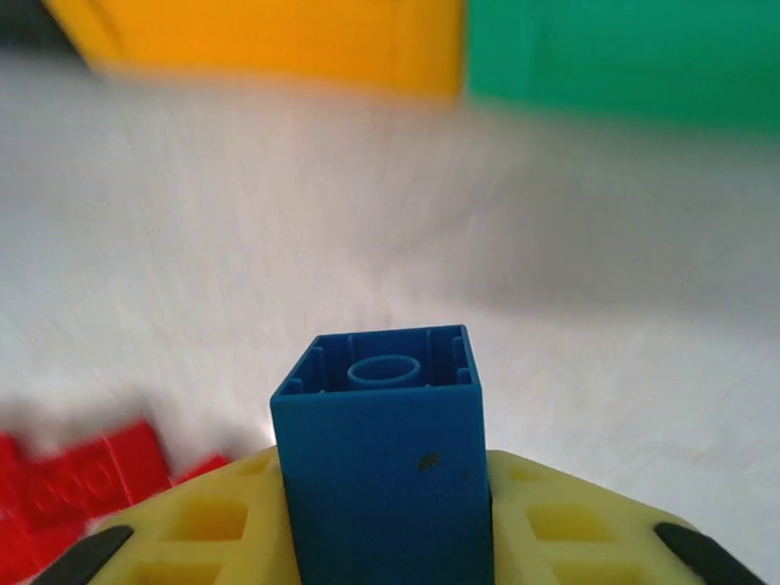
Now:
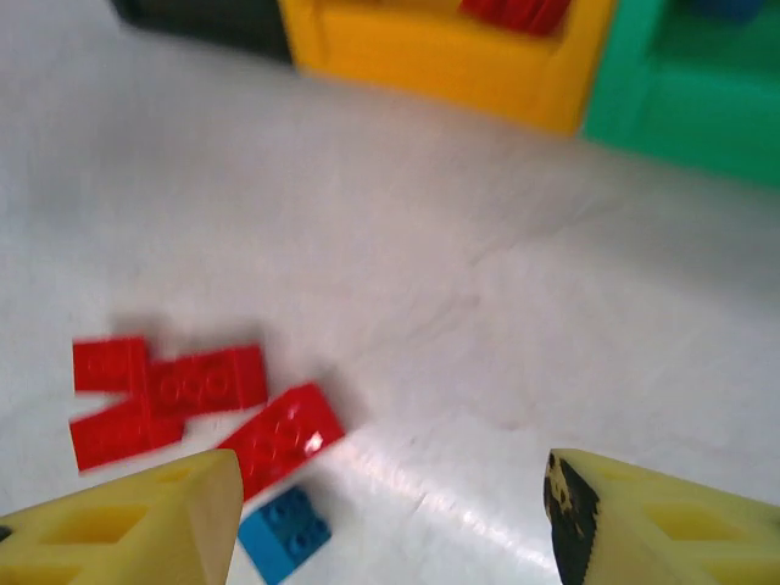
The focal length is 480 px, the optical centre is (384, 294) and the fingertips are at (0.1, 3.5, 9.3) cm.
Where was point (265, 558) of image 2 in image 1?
out of view
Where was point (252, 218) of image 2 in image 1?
[104, 265]
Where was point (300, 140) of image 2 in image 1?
[136, 156]
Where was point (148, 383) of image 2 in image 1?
[17, 493]
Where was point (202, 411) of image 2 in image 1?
[90, 514]
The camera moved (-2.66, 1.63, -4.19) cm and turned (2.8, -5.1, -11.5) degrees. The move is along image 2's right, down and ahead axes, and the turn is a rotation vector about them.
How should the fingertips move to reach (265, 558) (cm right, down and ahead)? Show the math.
Match in image 1: out of view, so can't triangulate
Depth: about 21.0 cm
Right of the camera: about -5.3 cm
Down from the camera: about 11.7 cm
Offset = (right, down, depth) - fingertips = (-5.3, 11.7, 21.0) - (0.1, 3.5, 9.3) = (-5.4, 8.2, 11.7) cm
Between the fingers? no
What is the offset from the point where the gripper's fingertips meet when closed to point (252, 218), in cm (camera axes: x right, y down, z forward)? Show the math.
Match in image 1: (104, 265)
Lens distortion: small
Without the rotation = (104, 265) rotated by (-2.8, 5.1, 11.5) degrees = (168, 241)
Shift in x = 168 - 252 = -84 px
Pixels from centre = 168 - 384 = -216 px
Depth = (focal length * move right - pixels from centre * move ahead) / shift = (480 * (-2.66) - (-216) * (-4.19)) / (-84) = (-1276.8 - 905.04) / (-84) = -2181.84 / (-84) = 26.0 cm
Right of the camera = (x - centre x) * depth / focal length = (252 - 384) * 26.0 / 480 = -7.2 cm
Down from the camera = (y - centre y) * depth / focal length = (218 - 294) * 26.0 / 480 = -4.1 cm
Offset = (right, down, depth) - fingertips = (-7.2, -4.1, 26.0) - (0.1, 3.5, 9.3) = (-7.3, -7.6, 16.7) cm
Between the fingers? no
